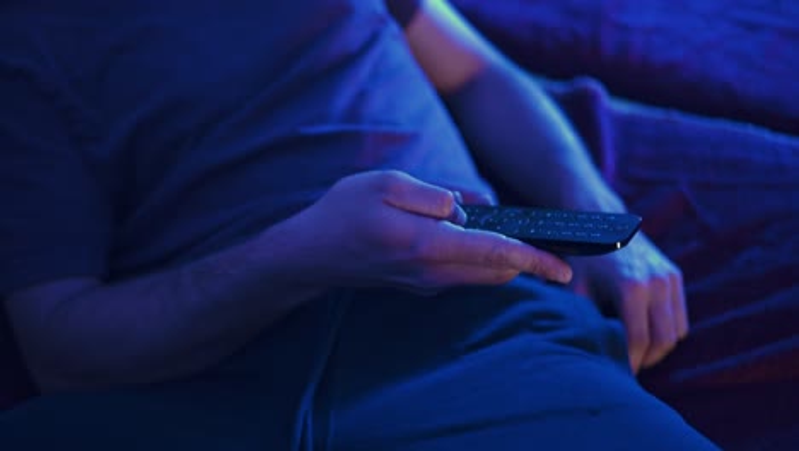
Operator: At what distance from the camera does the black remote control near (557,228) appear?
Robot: 78.7 cm.
